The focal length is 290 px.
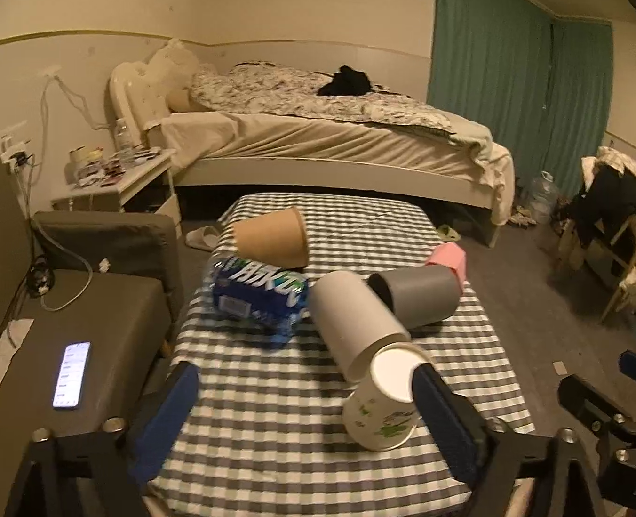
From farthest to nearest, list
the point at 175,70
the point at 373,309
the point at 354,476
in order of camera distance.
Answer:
the point at 175,70, the point at 373,309, the point at 354,476

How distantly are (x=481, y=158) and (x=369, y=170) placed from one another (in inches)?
23.54

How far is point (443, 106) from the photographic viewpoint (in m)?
2.465

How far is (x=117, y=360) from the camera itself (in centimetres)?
46.5

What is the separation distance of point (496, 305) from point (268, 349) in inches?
48.22

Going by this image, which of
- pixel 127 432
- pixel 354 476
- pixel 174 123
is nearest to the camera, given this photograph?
pixel 127 432

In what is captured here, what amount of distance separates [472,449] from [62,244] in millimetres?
1007

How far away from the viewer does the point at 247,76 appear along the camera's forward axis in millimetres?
1605

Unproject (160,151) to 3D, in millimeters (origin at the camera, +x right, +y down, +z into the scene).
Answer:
(-693, -495, 1097)

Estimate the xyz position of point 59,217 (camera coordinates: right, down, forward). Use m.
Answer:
(-0.802, -0.154, 0.628)

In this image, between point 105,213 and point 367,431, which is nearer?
point 367,431

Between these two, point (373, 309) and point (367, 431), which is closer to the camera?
point (367, 431)

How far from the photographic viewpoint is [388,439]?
199 millimetres

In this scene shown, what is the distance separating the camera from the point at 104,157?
1.074 meters

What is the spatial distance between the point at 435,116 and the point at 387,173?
399mm

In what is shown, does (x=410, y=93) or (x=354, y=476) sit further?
(x=410, y=93)

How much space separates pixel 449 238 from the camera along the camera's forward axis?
1540mm

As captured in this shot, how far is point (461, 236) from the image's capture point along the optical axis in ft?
5.341

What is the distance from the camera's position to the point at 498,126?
2514 mm

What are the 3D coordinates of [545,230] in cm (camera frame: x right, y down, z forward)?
(203.3, -30.7, 199.3)

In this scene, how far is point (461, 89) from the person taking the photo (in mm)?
2332

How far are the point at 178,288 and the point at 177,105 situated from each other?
1.239 m

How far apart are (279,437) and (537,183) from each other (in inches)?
110.32
